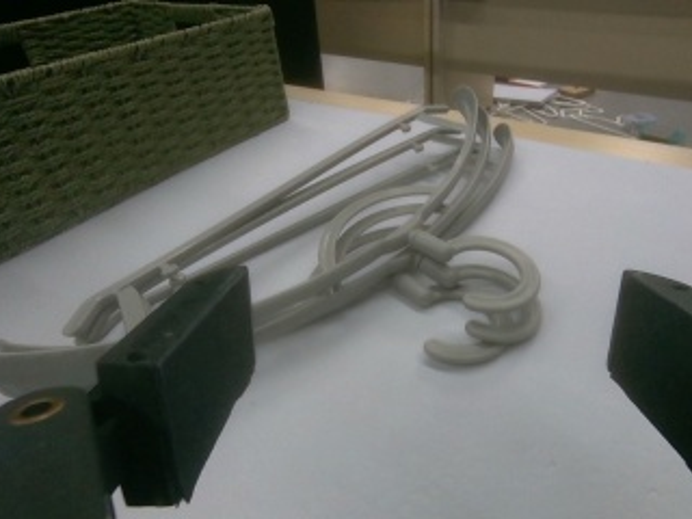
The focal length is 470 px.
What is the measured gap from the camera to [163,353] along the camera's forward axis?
0.230 feet

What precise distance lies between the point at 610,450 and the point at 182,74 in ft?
1.474

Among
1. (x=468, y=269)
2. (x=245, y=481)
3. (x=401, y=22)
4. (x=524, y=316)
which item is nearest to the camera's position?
(x=245, y=481)

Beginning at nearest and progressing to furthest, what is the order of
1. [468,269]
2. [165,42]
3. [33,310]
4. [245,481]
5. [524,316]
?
[245,481]
[524,316]
[468,269]
[33,310]
[165,42]

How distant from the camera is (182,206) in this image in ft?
1.387

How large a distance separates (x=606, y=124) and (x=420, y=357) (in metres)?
2.151

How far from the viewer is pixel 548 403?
0.732 feet

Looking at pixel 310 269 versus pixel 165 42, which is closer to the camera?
pixel 310 269

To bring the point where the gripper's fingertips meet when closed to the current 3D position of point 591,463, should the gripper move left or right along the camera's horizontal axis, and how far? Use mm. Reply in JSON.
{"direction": "right", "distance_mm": 88}

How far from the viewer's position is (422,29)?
5.516 ft

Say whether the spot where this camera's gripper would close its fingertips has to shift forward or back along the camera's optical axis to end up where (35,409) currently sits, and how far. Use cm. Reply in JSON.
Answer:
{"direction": "back", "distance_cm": 4.6}

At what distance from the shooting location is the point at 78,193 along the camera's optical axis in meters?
0.405

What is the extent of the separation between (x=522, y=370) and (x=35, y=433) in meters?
0.226

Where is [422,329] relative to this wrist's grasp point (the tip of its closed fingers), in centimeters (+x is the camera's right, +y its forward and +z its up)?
(2.6, 16.2, -3.5)

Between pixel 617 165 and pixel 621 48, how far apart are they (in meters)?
1.241

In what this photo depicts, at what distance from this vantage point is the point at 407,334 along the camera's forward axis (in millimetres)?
271

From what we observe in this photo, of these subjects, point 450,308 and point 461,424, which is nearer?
point 461,424

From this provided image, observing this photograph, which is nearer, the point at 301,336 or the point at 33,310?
the point at 301,336

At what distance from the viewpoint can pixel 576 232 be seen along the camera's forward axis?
33.0cm

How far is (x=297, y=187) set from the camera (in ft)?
1.301

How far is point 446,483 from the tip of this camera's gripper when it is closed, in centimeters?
12.9

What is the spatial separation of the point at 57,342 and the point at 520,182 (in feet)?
1.174

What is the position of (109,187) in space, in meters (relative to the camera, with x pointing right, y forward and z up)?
(-0.203, 0.424, 0.063)

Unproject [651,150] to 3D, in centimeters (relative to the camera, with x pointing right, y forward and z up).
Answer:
(31.1, 45.0, 11.1)

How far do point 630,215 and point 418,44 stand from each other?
5.161 feet

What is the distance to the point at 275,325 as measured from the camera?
28.3cm

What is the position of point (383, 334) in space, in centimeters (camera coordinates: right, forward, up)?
(2.3, 27.4, -4.3)
